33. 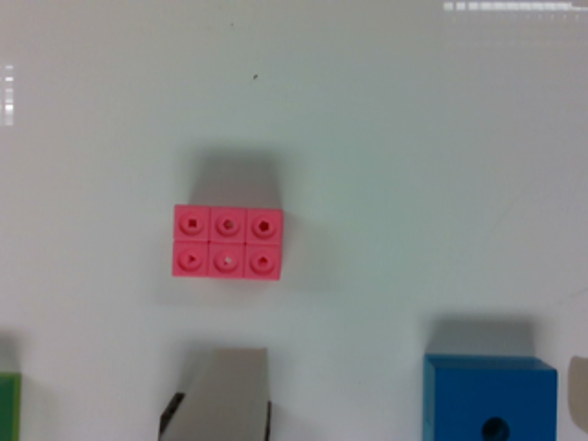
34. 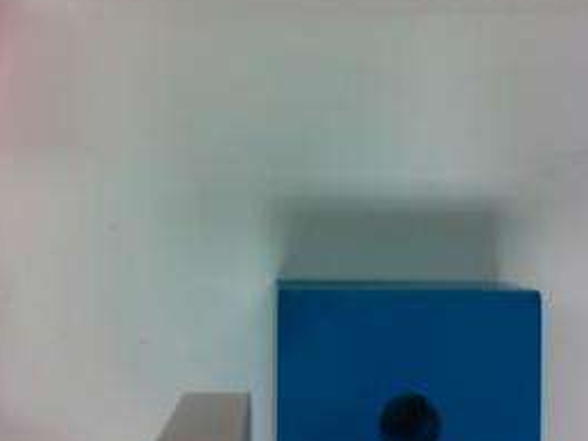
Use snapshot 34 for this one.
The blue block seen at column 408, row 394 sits 18 centimeters from the camera.
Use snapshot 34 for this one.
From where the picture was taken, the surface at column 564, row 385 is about 20 centimeters away.
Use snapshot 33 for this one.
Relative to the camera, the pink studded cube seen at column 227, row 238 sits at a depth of 31 centimeters.
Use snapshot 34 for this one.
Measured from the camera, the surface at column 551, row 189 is 20 centimeters away.
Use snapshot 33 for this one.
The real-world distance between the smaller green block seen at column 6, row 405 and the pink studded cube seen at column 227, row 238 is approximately 16 centimeters.
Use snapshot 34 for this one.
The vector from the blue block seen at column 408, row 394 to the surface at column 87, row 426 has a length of 9 centimeters.
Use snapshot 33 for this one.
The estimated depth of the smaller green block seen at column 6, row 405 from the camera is 32 centimeters.
